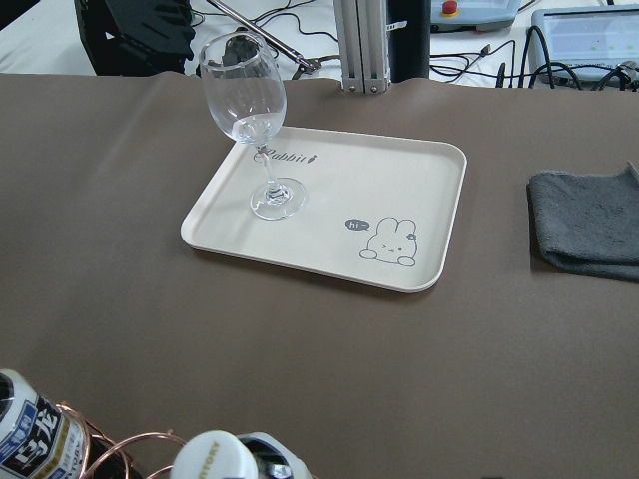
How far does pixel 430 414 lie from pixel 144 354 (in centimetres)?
28.1

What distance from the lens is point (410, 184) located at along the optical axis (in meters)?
0.553

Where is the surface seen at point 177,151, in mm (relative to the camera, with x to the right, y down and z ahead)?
(-207, -125, 664)

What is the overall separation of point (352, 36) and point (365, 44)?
20 mm

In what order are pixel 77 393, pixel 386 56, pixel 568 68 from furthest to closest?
pixel 568 68
pixel 386 56
pixel 77 393

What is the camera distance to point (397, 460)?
36.9 centimetres

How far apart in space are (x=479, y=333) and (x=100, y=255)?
43.8 cm

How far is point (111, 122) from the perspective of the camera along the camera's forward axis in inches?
29.08

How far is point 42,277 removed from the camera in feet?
1.801

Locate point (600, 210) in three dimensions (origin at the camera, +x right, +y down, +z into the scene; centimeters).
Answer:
(29.1, -2.9, 47.9)

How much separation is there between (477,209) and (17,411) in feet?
1.478

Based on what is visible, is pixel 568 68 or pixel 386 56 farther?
pixel 568 68

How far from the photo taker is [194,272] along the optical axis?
1.702 ft

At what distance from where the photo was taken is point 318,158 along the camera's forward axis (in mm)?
607

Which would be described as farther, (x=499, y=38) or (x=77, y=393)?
(x=499, y=38)

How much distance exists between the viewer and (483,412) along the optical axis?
0.381 m

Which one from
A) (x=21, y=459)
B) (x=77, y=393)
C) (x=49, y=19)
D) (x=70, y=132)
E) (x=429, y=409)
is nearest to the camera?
(x=21, y=459)

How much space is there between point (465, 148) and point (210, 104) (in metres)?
0.319

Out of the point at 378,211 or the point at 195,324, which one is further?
the point at 378,211

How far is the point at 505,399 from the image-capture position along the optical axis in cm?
38.5

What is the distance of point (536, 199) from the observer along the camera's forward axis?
0.499 meters

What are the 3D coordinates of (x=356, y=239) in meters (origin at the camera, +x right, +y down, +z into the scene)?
(0.040, 0.001, 0.513)

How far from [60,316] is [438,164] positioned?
0.471 meters
